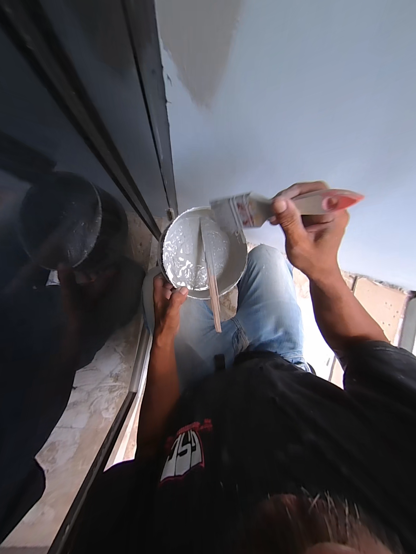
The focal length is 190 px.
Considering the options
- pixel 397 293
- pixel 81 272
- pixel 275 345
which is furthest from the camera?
pixel 397 293

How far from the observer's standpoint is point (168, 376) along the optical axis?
379mm

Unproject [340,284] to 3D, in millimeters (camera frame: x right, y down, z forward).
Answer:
(181, 10, 263)

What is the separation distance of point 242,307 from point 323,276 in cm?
30.6

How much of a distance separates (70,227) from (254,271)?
458 millimetres

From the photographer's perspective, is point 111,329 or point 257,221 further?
point 111,329

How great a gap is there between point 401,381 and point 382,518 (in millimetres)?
137

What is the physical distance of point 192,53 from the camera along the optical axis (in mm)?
212

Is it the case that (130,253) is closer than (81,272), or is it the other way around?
(81,272)

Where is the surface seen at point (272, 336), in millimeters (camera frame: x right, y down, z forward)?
(173, 160, 517)

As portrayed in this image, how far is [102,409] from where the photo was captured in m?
0.752

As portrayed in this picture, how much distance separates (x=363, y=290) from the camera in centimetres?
85.5

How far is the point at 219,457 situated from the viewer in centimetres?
22.3

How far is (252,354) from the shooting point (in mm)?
514

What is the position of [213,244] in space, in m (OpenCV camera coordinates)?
(0.013, -0.075, 0.441)

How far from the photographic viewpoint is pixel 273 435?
22.0 centimetres

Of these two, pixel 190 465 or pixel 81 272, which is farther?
pixel 81 272

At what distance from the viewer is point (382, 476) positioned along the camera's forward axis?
16.0cm

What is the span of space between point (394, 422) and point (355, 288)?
82.4cm

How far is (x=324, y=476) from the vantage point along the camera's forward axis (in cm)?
17.2

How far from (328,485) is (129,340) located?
734 millimetres

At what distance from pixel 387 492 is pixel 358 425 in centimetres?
5.4

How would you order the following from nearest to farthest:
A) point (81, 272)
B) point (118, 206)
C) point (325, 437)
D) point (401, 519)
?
point (401, 519) < point (325, 437) < point (81, 272) < point (118, 206)
